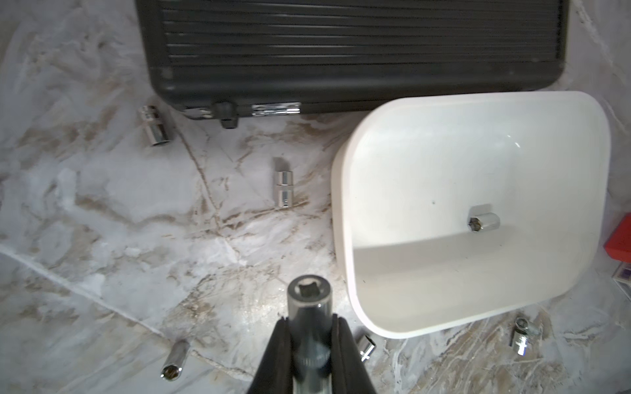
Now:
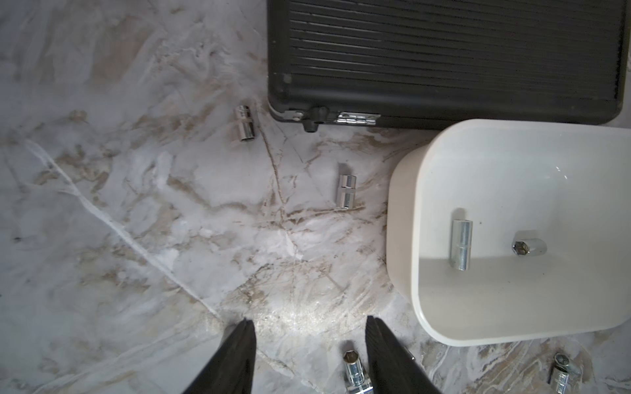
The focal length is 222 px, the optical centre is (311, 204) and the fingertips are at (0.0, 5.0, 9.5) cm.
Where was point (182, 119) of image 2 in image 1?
[79, 128]
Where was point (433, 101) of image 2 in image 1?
[354, 82]
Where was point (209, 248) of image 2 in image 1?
[140, 268]
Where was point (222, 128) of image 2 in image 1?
[130, 134]
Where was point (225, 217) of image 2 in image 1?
[152, 232]
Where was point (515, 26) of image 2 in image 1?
out of view
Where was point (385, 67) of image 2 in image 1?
[288, 47]
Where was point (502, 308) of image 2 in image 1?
[456, 288]
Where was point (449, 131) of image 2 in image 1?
[375, 115]
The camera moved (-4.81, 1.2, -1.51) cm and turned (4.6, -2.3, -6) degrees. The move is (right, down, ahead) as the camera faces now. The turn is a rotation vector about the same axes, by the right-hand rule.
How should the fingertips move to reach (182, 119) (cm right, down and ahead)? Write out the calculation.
Same point in image 1: (79, 128)
Lens distortion: small
Without the rotation = (79, 128) rotated by (-4.6, 2.3, 6) degrees = (110, 128)
Disparity in x = 110 - 182 = -72 px
Pixels from centre = 110 - 311 = -201 px
Depth = (focal length · move right - pixels from centre · move ahead) / disparity = (222 · (-4.81) - (-201) · (-1.51)) / (-72) = (-1067.82 - 303.51) / (-72) = -1371.33 / (-72) = 19.0 cm
Right of the camera ≈ -11.1 cm
Down from the camera ≈ -6.9 cm
From the fingertips = (right, down, depth) - fingertips = (-11.1, -6.9, 19.0) - (0.0, 5.0, 9.5) = (-11.1, -11.9, 9.5) cm
Between the fingers? no
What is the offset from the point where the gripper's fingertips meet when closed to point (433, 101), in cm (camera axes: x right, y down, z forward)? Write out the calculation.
Same point in image 1: (354, 82)
Lens distortion: small
Without the rotation = (354, 82) rotated by (-4.6, 2.3, 6) degrees = (373, 109)
Disparity in x = 373 - 433 = -60 px
Pixels from centre = 373 - 311 = 62 px
Depth = (focal length · move right - pixels from centre · move ahead) / disparity = (222 · (-4.81) - 62 · (-1.51)) / (-60) = (-1067.82 - (-93.62)) / (-60) = -974.2 / (-60) = 16.2 cm
Right of the camera ≈ 8.9 cm
Down from the camera ≈ -7.1 cm
From the fingertips = (right, down, depth) - fingertips = (8.9, -7.1, 16.2) - (0.0, 5.0, 9.5) = (8.9, -12.1, 6.7) cm
Between the fingers? no
